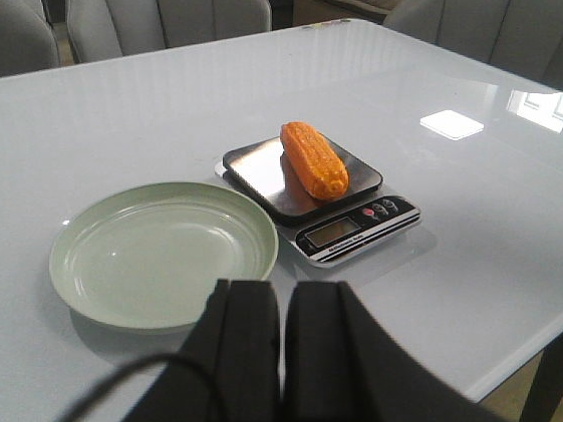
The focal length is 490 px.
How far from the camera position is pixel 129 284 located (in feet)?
1.409

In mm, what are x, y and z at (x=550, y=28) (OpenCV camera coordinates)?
(549, -373, 1003)

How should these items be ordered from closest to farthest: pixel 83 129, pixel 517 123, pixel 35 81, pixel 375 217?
1. pixel 375 217
2. pixel 83 129
3. pixel 517 123
4. pixel 35 81

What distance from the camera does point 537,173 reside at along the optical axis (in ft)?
2.036

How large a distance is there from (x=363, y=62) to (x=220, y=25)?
0.464 metres

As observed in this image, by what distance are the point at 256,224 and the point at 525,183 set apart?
347mm

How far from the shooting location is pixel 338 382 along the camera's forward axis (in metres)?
0.083

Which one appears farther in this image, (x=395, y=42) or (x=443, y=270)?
(x=395, y=42)

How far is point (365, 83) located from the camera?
83.6 cm

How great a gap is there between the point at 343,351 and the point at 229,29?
1.226 m

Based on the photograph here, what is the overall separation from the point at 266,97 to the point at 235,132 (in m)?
0.127

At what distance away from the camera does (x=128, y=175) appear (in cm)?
58.2

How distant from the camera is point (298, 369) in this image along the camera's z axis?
8.5 centimetres

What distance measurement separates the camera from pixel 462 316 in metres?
0.428

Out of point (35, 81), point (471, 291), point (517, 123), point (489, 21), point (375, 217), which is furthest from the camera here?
point (489, 21)

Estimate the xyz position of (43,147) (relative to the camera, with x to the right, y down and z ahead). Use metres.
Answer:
(-0.300, -0.080, 0.625)

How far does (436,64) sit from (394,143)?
338 millimetres

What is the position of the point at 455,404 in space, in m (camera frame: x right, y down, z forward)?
(0.024, 0.026, 0.068)

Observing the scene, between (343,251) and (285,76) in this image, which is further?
(285,76)

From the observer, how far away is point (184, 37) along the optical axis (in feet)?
3.994

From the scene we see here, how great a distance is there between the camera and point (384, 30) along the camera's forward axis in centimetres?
107.9

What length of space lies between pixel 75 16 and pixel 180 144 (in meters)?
0.558

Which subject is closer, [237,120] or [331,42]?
[237,120]
